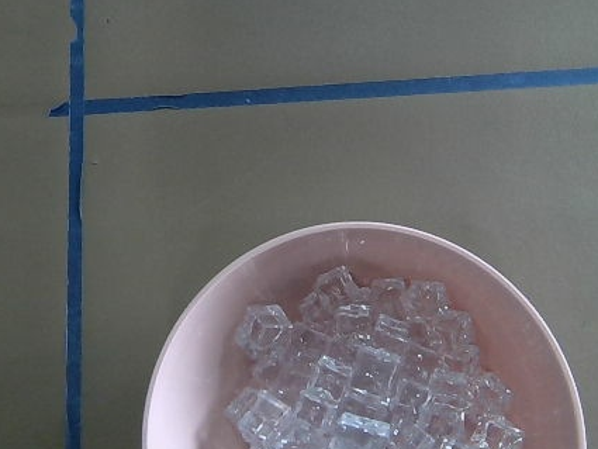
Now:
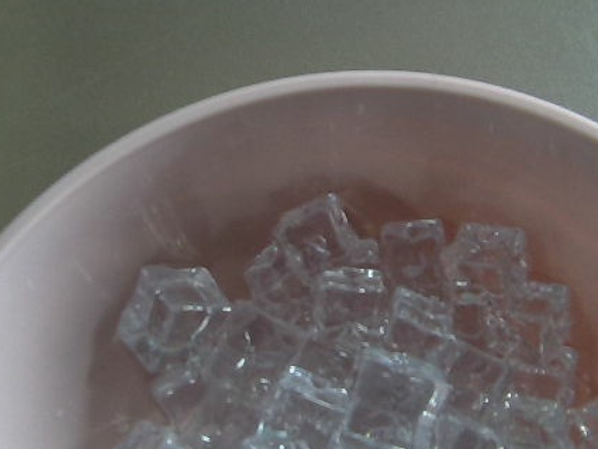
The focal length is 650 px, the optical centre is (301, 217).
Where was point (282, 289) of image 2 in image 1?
[319, 316]
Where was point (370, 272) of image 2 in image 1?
[364, 306]
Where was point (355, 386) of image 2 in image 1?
[356, 365]
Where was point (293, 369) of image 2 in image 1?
[325, 357]
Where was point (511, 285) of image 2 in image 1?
[439, 312]
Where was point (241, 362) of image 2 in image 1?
[298, 354]
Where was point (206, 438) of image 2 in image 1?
[281, 392]
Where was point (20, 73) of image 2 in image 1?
[171, 196]
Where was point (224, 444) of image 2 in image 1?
[290, 394]
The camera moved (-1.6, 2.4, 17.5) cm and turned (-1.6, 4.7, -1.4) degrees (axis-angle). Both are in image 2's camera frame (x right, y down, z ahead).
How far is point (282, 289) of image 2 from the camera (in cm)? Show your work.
Same point in image 1: (319, 316)
Lens distortion: small
Without the rotation = (319, 316) rotated by (1.6, -4.7, 1.4) degrees = (263, 297)
Parallax in x = 263 - 282 = -19 px
Pixels from centre = 263 - 301 = -38 px
Depth = (focal length · move right - pixels from centre · move ahead) / parallax = (650 · (-1.6) - (-38) · 17.5) / (-19) = (-1040 - (-665)) / (-19) = -375 / (-19) = 19.7 cm
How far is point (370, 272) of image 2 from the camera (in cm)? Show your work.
Same point in image 1: (364, 306)
Lens distortion: small
Without the rotation = (364, 306) rotated by (1.6, -4.7, 1.4) degrees = (308, 288)
Parallax in x = 308 - 370 = -62 px
Pixels from centre = 308 - 301 = 7 px
Depth = (focal length · move right - pixels from centre · move ahead) / parallax = (650 · (-1.6) - 7 · 17.5) / (-62) = (-1040 - 122.5) / (-62) = -1162.5 / (-62) = 18.8 cm
